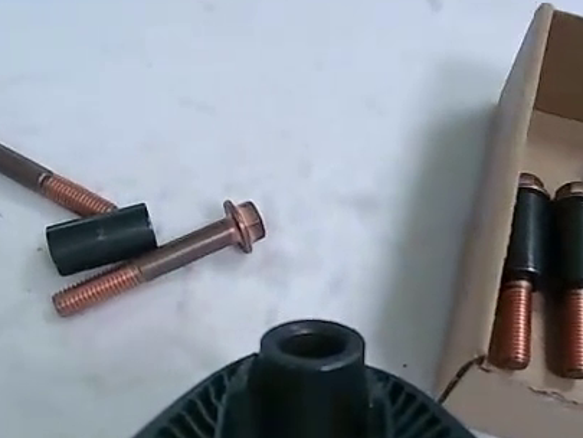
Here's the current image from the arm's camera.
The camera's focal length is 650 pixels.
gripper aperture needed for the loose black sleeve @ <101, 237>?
1.7 cm
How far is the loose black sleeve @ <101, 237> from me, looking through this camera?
21.7 cm
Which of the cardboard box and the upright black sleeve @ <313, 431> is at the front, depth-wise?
The upright black sleeve
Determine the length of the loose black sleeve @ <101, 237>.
3.3 cm
